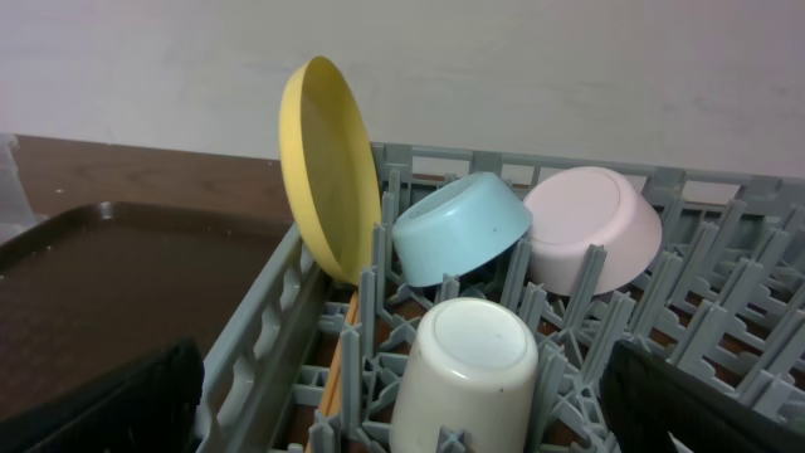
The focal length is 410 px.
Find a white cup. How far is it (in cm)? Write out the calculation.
Position in the image: (471, 369)
Endpoints: (405, 371), (532, 390)
Apparent span = √((532 − 405)² + (390 − 371)²) = 128 px
True span ≈ 5.9 cm
Depth = focal length × true span ÷ apparent span = 410 × 5.9 ÷ 128 = 18.9 cm
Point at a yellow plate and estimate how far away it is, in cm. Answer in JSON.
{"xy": [325, 151], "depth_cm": 33.8}
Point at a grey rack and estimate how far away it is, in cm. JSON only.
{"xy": [731, 282], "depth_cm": 29.8}
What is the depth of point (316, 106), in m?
0.329
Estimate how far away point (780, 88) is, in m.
0.501
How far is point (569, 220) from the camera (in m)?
0.332
